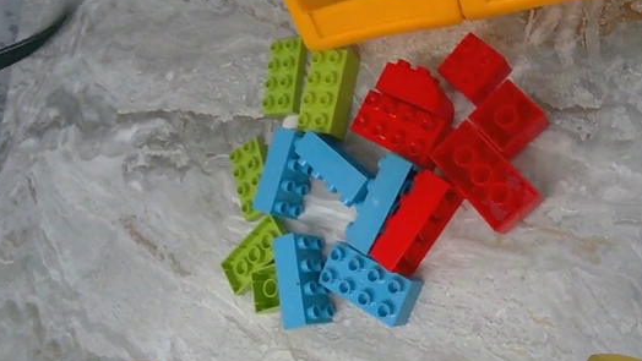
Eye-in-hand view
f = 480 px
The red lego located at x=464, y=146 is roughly 32 mm across.
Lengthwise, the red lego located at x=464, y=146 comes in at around 66 mm.
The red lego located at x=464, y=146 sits 284 mm from the camera.
